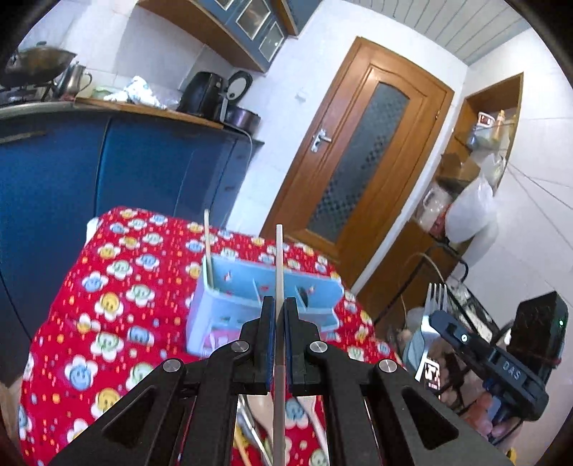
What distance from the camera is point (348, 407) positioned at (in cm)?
4.8

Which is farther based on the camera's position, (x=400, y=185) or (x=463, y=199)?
(x=400, y=185)

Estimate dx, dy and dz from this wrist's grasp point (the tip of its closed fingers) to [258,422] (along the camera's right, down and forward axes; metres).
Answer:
(-0.024, 0.151, 0.046)

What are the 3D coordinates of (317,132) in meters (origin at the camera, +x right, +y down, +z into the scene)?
(0.246, -0.786, 1.383)

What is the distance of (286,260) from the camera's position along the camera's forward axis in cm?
52.3

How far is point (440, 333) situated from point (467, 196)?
750 millimetres

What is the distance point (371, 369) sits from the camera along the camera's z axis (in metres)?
0.07

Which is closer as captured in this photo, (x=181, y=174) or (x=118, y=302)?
(x=118, y=302)

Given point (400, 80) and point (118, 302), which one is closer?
point (118, 302)

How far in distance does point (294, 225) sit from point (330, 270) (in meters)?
1.08

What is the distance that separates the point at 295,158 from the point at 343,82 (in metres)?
0.69

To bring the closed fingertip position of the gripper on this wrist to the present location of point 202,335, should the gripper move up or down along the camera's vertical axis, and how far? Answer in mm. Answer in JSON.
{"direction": "down", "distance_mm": 60}

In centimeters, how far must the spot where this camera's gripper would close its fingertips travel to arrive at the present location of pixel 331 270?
47.9

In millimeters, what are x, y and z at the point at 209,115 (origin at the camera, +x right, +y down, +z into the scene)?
(-401, -719, 1030)

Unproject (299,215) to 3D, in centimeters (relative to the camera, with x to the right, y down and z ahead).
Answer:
(13.4, -22.4, 161.3)

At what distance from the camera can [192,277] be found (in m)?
0.34

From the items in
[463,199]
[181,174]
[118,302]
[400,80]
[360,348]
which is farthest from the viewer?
[400,80]

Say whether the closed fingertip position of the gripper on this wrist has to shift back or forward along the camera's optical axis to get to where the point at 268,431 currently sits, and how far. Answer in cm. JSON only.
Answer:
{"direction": "forward", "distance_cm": 3.5}

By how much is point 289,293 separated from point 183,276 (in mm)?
173

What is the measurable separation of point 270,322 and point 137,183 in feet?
2.55

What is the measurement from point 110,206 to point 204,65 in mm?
1173

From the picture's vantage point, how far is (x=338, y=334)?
0.39 meters

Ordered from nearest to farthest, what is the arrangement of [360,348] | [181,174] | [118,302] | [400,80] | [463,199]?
[118,302]
[360,348]
[463,199]
[181,174]
[400,80]

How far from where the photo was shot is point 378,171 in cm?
139.1

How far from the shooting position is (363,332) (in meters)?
0.42

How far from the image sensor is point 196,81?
2.966 ft

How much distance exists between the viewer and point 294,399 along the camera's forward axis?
0.22 metres
